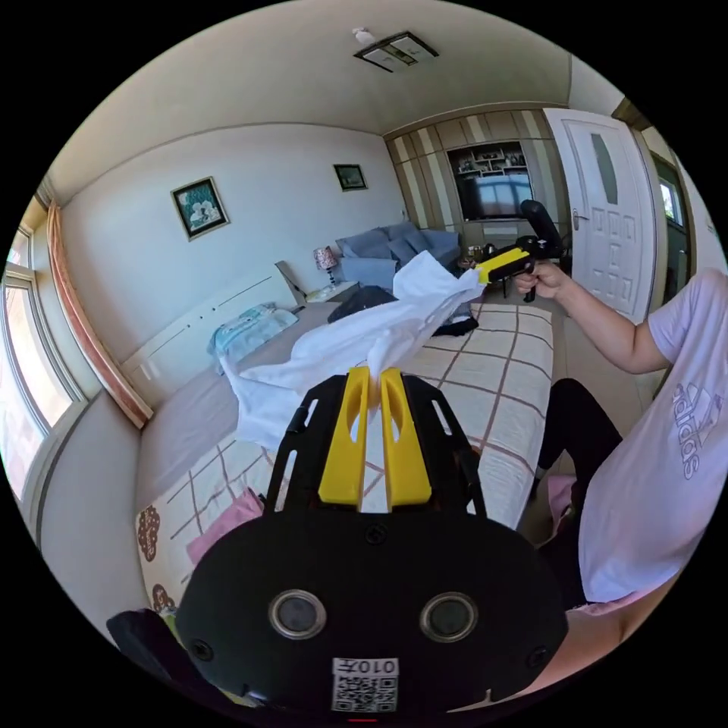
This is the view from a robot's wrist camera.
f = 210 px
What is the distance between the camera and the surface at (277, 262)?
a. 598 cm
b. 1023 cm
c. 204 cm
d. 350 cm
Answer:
c.
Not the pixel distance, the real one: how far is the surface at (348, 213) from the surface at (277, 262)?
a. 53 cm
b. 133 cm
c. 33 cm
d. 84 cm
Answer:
b.
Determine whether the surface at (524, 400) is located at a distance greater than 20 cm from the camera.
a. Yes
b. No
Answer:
a.
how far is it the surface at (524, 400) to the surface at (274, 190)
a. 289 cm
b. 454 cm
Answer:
a.
